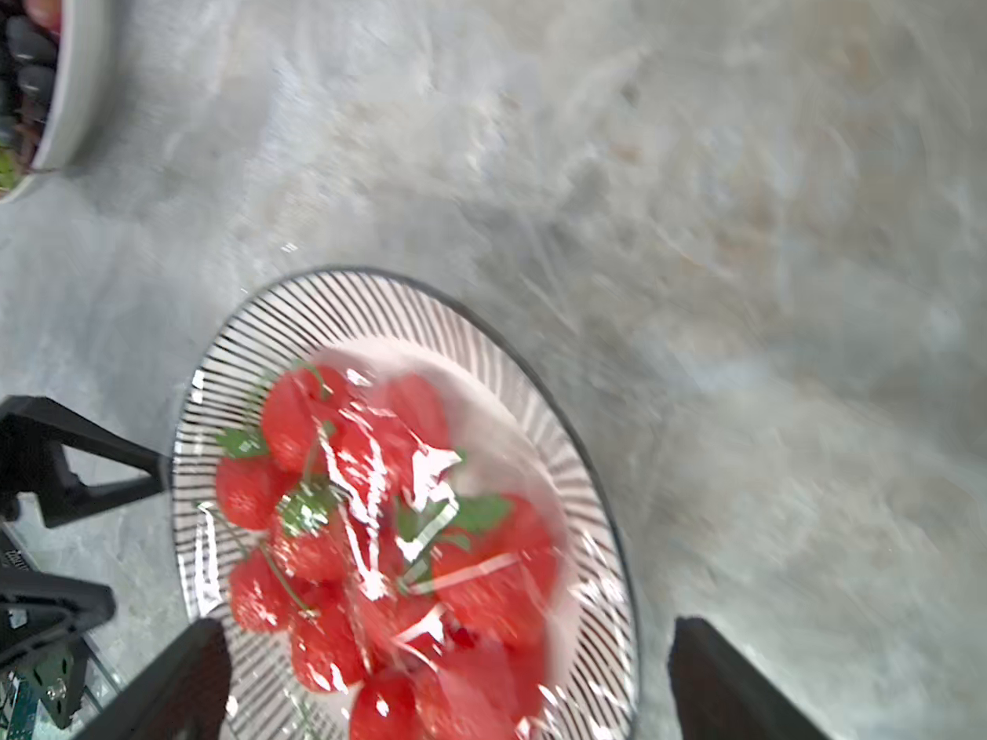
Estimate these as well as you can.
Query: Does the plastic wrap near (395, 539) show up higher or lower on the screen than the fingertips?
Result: In the frame, the plastic wrap near (395, 539) appears higher than the fingertips.
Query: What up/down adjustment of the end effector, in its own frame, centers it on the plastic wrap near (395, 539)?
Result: The up/down offset of the plastic wrap near (395, 539) from the tool axis, in gripper coordinates, is 4.2 centimeters down.
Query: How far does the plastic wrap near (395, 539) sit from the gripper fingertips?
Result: Distance from the claw tips to the plastic wrap near (395, 539) is estimated at 8.1 centimeters.
